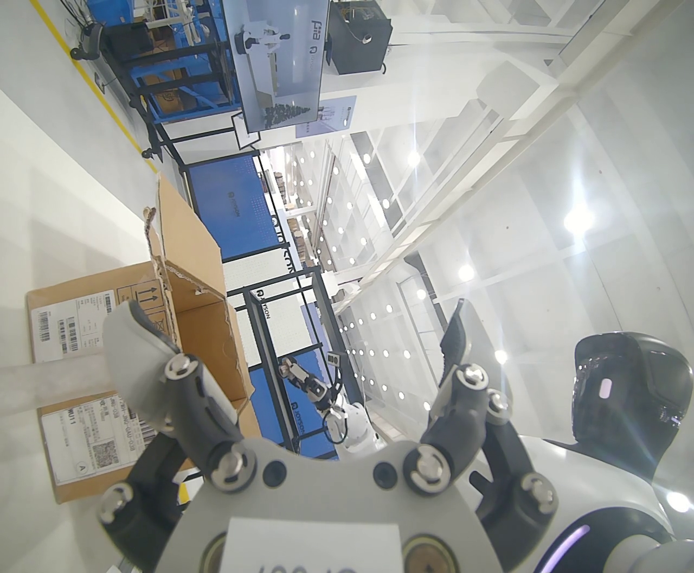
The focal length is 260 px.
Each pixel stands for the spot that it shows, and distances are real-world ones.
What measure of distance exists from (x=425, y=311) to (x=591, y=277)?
3.050m

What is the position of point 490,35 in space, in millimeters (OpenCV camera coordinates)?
(2113, -3384, 3137)

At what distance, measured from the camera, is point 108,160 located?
69.88 inches

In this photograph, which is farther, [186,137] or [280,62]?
[186,137]

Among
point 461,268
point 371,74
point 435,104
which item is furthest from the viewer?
point 461,268

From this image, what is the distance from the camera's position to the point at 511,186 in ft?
16.015

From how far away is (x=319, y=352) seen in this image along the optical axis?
333.0cm

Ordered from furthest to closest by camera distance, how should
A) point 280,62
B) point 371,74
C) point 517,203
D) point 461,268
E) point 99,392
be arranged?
point 461,268 > point 517,203 > point 371,74 > point 280,62 > point 99,392

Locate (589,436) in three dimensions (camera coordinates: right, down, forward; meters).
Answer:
(0.464, 0.261, 0.428)

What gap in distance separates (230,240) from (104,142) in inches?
69.53

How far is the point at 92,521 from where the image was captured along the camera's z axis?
26.2 cm

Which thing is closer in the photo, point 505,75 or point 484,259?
point 505,75

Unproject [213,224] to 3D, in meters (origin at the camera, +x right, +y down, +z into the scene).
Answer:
(-1.608, -0.909, 3.502)

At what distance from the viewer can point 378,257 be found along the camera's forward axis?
6183 mm

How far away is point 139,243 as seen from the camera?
23.07 inches

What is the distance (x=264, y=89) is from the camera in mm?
2362

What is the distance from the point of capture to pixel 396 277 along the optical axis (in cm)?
652.6

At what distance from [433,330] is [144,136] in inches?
240.47

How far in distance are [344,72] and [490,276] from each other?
459.0 cm

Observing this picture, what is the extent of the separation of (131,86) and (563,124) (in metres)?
6.173

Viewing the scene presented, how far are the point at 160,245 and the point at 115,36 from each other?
2760mm

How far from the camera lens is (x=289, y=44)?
6.759ft
